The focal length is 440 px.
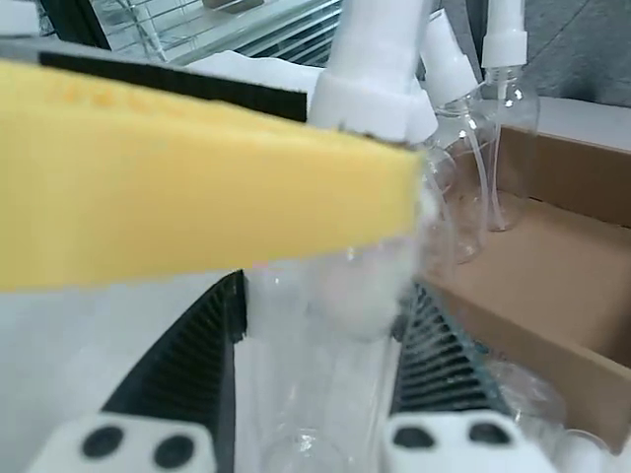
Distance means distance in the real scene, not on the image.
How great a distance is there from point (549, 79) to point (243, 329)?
16.25 inches

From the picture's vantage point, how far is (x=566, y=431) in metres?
0.20

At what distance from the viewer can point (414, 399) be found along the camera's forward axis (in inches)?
3.45

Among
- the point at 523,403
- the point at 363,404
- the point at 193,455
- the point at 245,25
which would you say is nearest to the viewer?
the point at 193,455

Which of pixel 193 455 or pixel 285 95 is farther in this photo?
pixel 285 95

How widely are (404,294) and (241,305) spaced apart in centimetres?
4.6

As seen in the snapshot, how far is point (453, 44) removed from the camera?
0.723 ft

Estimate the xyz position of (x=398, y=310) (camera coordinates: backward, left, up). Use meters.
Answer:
(-0.124, -0.020, -0.021)

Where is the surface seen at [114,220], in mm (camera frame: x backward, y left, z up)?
(-63, 30, 2)

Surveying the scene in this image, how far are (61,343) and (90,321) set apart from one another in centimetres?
2.1

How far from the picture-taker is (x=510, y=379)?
21.2 cm

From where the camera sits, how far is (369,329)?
0.13m

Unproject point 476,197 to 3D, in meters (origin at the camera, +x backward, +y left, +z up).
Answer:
(-0.279, -0.094, 0.025)

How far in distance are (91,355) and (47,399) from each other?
33 millimetres

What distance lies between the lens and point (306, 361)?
0.14m

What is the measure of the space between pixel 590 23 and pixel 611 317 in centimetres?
25.7

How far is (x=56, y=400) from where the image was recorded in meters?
0.26

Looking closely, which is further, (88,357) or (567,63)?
(567,63)

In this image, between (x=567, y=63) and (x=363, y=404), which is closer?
(x=363, y=404)

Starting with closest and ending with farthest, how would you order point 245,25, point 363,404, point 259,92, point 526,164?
point 259,92 < point 363,404 < point 526,164 < point 245,25

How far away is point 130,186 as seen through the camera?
63 millimetres

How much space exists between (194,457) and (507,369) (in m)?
0.18

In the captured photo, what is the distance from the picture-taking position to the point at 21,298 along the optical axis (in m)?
0.34
